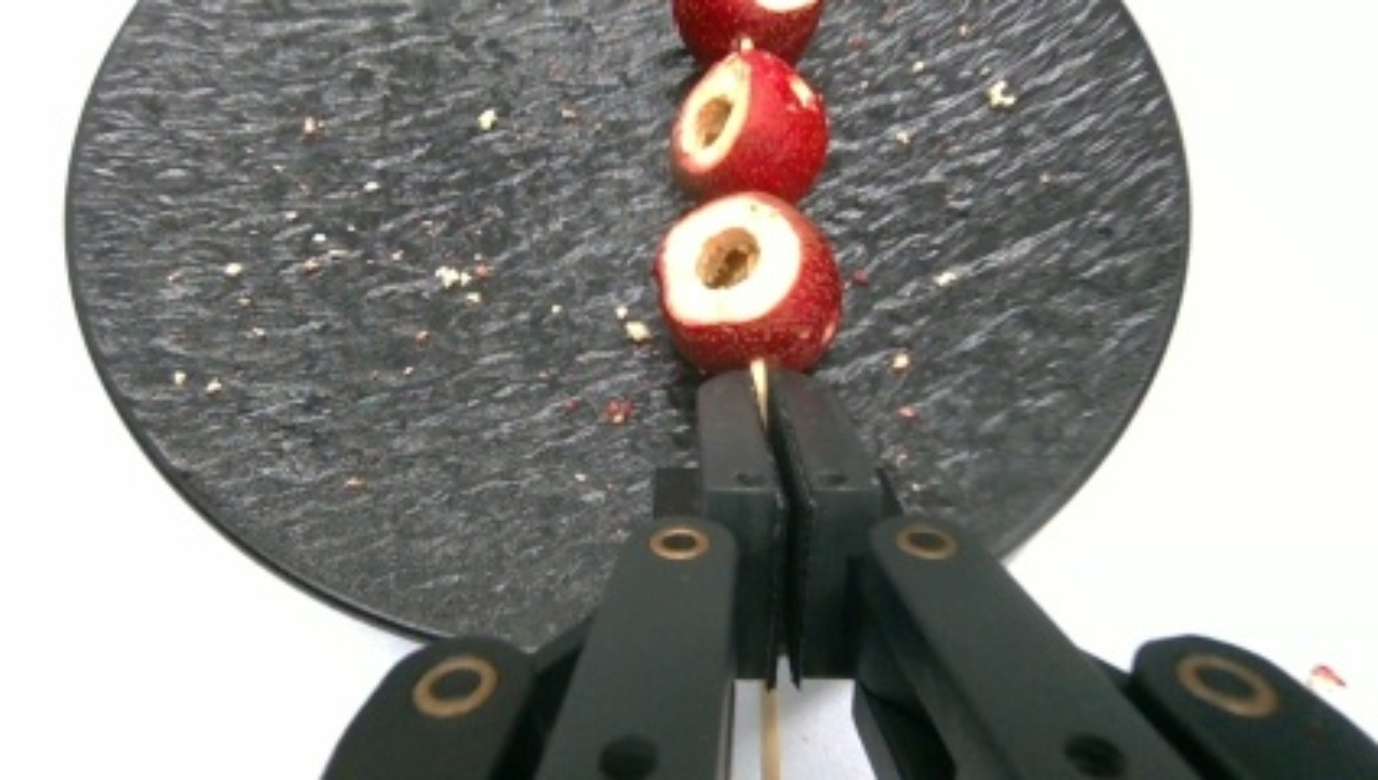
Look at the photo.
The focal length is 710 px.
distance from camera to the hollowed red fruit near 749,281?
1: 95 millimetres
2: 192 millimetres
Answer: 1
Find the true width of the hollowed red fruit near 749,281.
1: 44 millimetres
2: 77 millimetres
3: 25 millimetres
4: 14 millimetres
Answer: 3
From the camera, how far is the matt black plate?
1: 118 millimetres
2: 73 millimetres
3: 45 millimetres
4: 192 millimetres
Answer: 1
